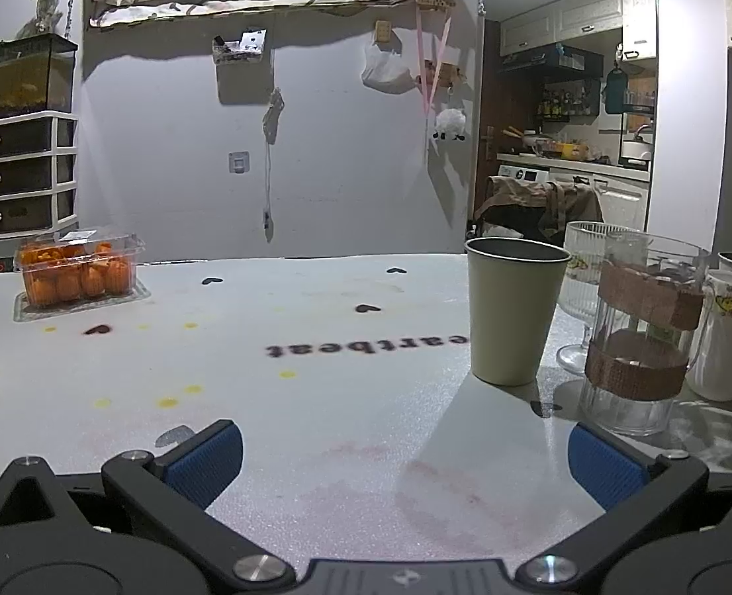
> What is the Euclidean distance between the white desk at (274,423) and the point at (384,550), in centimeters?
13.1
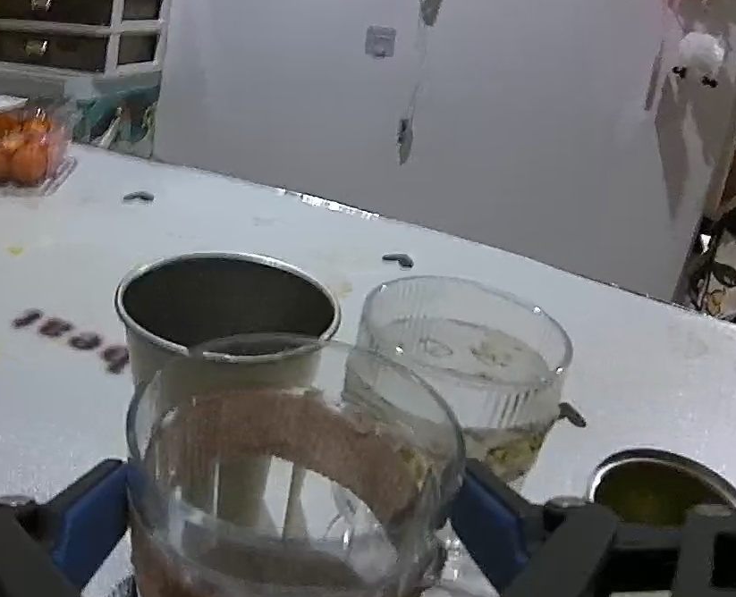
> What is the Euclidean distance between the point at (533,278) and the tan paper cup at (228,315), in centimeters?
38.3
